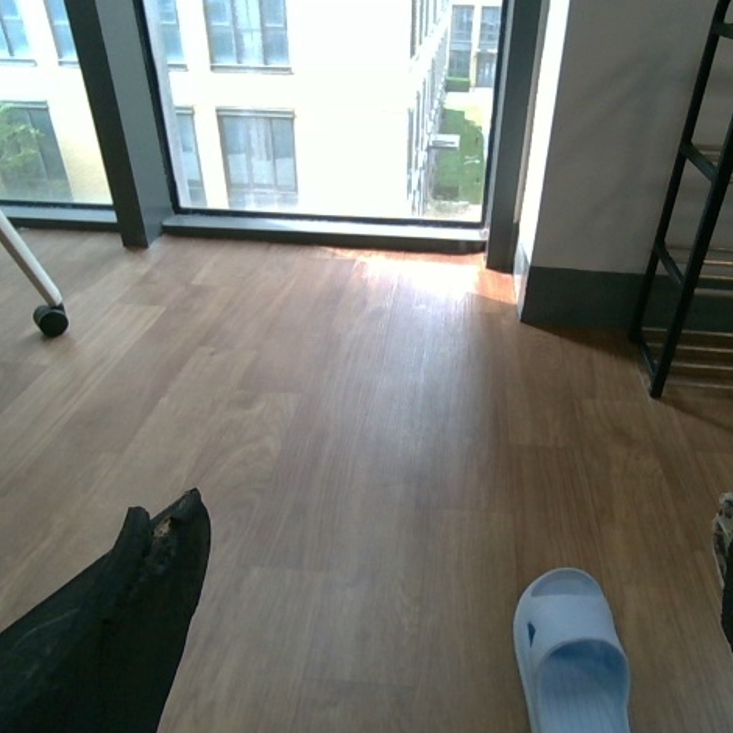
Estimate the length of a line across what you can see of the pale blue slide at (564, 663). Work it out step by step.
Actual span ≈ 9.2 cm
Opposite edges: (521, 673), (622, 652)
Apparent span = √((622 - 521)² + (673 - 652)²) = 103 px
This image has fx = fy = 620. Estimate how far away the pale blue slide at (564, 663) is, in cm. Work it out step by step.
Distance from the camera = focal length · actual span / apparent span = 620 · 9.2 / 103 = 55.4 cm
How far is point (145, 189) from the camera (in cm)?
144.9
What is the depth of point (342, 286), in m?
1.307
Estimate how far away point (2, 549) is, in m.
0.716
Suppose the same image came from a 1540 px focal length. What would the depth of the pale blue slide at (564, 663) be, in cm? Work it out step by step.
Distance from the camera = focal length · actual span / apparent span = 1540 · 9.2 / 103 = 137.6 cm
